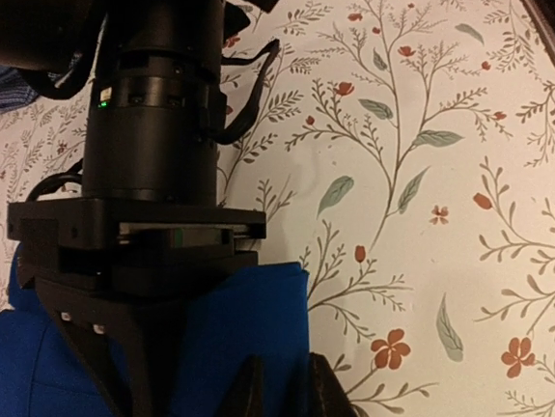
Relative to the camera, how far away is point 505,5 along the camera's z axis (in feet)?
0.638

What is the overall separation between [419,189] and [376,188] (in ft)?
0.074

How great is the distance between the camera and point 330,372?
0.081 m

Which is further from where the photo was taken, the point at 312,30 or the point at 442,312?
the point at 312,30

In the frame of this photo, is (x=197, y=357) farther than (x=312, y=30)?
No

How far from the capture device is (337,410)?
6.4 centimetres

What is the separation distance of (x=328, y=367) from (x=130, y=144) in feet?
0.301

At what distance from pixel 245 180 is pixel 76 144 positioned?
177 mm

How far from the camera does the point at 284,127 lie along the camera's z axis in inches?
7.71

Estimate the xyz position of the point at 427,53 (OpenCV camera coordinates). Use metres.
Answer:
(0.102, -0.106, 0.192)

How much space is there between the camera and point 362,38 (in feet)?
0.695

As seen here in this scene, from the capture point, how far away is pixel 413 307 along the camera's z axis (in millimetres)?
137

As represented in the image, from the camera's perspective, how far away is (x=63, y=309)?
0.087m

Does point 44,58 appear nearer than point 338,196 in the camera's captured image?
Yes

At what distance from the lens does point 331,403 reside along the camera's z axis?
0.067m

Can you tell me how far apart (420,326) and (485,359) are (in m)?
0.037

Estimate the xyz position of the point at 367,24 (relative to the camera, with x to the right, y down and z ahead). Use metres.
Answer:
(0.068, -0.140, 0.217)
